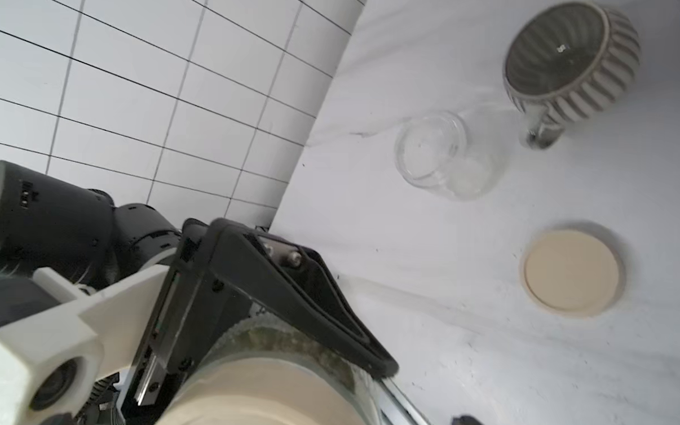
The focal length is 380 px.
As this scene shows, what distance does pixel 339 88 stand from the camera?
73.8 cm

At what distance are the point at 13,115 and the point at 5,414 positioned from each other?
561 mm

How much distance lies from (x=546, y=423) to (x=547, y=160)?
255 millimetres

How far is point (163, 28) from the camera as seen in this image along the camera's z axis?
0.558m

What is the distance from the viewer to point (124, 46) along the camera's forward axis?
0.531 m

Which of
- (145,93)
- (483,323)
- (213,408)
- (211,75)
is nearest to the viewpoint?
(213,408)

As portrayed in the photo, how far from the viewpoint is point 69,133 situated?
1.721 ft

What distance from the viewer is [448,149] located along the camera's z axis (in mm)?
443

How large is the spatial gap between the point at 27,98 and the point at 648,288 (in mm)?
753

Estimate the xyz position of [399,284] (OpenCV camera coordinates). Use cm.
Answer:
(7.8, 9.7, 57.1)

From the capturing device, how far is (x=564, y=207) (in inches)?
17.88

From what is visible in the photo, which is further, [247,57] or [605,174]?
[247,57]

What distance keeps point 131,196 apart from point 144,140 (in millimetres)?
101

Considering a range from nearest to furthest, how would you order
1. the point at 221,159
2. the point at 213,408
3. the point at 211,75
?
the point at 213,408, the point at 211,75, the point at 221,159

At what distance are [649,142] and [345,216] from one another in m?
0.374

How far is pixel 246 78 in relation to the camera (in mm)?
678

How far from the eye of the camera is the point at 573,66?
1.484 feet

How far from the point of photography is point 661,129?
1.368 feet

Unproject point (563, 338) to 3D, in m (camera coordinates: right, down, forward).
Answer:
(0.215, 0.118, 0.431)

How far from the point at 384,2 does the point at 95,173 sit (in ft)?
1.867

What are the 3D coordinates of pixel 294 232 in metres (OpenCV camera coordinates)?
(-0.098, 0.038, 0.753)

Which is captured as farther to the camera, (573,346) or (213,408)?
(573,346)

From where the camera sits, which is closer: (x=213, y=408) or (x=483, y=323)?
(x=213, y=408)
